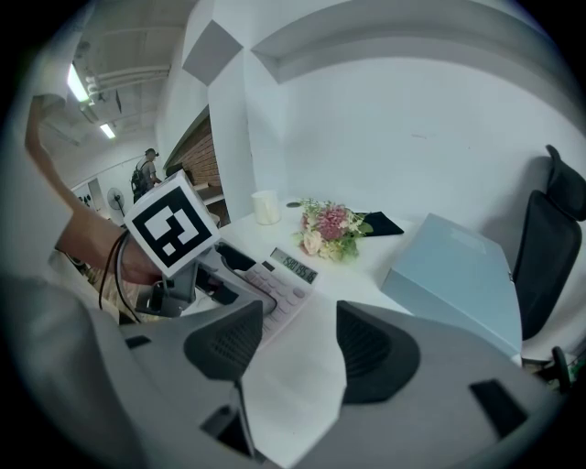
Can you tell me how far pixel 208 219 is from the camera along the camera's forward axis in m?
0.11

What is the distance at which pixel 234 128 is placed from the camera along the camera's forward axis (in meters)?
0.51

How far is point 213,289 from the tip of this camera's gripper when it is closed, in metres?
0.11

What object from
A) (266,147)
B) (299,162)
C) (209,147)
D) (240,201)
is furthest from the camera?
(209,147)

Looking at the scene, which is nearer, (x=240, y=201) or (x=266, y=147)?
(x=266, y=147)

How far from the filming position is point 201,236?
0.11 m

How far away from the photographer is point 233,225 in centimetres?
44.8

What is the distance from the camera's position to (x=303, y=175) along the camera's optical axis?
2.093 ft

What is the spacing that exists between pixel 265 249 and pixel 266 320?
180mm

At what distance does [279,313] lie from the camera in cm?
17.5

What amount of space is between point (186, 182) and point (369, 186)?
556 mm

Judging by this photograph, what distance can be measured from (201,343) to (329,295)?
20.0 centimetres

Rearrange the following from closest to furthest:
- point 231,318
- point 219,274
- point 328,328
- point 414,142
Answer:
point 231,318 < point 219,274 < point 328,328 < point 414,142

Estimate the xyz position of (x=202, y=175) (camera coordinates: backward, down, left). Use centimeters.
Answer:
(-140.5, -68.0, 114.1)

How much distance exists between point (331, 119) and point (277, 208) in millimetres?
418

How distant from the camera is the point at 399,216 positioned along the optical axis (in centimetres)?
45.8

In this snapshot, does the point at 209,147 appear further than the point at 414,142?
Yes

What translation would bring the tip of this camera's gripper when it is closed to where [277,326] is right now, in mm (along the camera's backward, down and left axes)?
(-56, 74, 19)

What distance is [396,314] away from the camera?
6.6 centimetres

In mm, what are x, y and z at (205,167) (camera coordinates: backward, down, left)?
(-1278, -714, 1015)

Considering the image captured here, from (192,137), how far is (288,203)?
1.66 meters

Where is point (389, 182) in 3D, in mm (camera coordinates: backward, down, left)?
(-435, -180, -338)

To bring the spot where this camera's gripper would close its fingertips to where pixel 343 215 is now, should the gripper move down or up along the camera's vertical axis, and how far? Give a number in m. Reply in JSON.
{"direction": "up", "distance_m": 0.083}

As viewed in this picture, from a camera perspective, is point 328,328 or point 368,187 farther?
point 368,187

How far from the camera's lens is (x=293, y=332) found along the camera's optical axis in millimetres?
164

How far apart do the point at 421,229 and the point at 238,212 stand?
84.3 cm

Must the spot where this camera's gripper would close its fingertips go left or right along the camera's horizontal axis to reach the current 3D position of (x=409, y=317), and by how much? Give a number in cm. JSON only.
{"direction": "right", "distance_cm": 7.3}
